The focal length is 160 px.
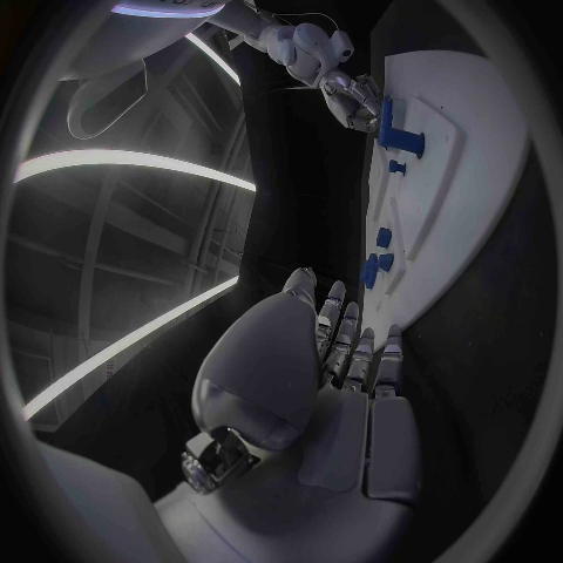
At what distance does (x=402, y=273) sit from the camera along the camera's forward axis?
0.432ft

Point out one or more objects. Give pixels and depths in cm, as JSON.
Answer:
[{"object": "pegs", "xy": [385, 262], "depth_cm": 15.5}]
